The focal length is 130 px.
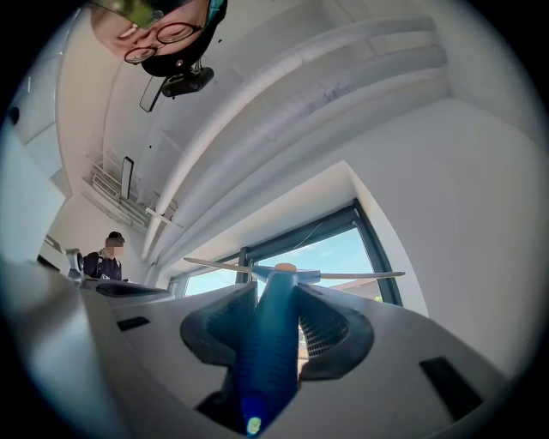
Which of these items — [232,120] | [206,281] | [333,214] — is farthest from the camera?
[206,281]

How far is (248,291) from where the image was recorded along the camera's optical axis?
0.310ft

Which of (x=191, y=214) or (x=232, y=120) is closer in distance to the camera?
(x=232, y=120)

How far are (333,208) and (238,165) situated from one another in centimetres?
59.5

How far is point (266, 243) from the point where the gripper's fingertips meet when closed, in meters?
0.842

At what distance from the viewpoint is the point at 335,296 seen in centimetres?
7.6

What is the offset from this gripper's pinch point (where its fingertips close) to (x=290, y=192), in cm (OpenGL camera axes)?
(7.5, 18.8, -50.6)

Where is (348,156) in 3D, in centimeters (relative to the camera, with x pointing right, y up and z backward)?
(28.9, 25.6, -44.8)

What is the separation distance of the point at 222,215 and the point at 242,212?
250 millimetres

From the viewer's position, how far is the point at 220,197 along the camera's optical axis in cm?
88.5

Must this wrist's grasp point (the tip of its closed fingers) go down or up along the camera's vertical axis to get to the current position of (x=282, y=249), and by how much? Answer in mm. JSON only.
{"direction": "down", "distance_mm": 131}

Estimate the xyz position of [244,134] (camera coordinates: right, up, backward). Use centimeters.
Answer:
(-15.7, 43.2, -56.9)

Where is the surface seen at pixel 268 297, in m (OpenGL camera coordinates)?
(-0.007, -0.063, -0.097)

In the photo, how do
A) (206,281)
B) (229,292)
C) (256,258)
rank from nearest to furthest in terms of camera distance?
(229,292) < (256,258) < (206,281)

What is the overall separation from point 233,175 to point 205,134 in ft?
0.936

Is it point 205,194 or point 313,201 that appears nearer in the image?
point 313,201

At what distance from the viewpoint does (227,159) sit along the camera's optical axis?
651mm

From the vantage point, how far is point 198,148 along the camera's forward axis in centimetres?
58.4

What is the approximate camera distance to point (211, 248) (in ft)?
3.464

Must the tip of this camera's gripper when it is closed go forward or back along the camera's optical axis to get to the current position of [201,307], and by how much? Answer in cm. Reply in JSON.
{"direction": "back", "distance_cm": 4.9}

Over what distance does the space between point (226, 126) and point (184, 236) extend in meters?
1.249

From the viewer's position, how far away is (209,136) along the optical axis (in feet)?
1.792

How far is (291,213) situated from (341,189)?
0.974 feet

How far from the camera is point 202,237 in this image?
1039 millimetres

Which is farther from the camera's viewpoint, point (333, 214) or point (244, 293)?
point (333, 214)

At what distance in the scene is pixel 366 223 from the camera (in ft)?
1.802

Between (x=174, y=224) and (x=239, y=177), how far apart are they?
2.986 feet
